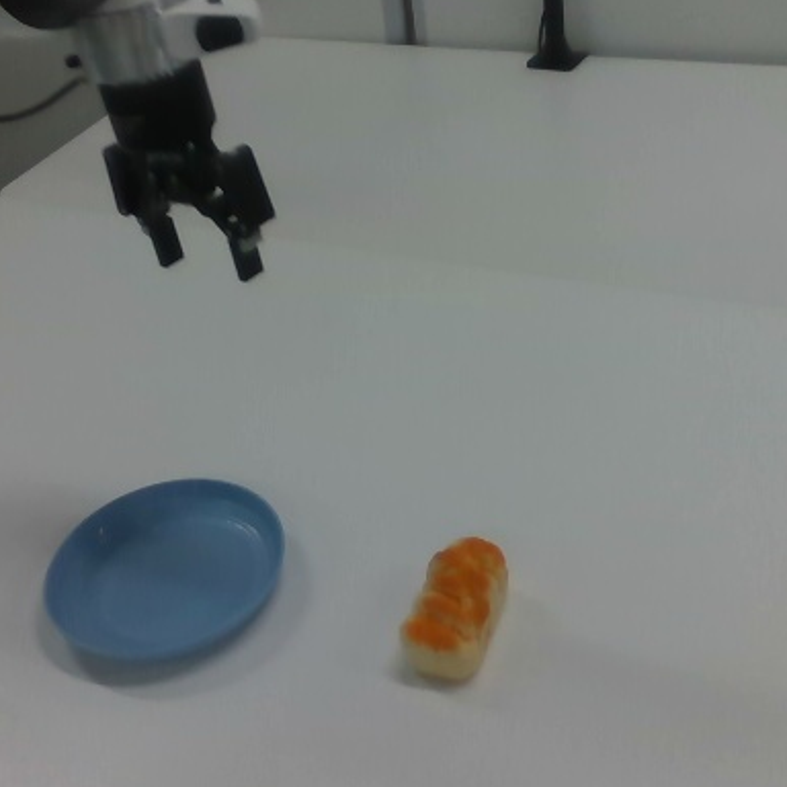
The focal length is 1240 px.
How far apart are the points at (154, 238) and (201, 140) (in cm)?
11.8
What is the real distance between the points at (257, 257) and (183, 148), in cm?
9.7
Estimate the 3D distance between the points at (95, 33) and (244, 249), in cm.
18.6
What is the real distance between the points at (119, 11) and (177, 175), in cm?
12.8
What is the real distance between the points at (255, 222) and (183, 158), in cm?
7.1
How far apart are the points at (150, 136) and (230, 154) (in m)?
0.058
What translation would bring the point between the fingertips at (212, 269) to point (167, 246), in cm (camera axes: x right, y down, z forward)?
-3.8, -1.9, 1.8
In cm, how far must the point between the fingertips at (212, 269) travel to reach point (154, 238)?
5.3
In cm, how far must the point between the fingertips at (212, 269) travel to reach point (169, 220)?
5.6
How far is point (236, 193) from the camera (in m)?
0.881
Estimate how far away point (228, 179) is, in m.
0.879
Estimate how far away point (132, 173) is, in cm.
97.0
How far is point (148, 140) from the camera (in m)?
0.880
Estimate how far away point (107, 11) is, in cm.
83.7
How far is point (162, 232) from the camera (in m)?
0.983
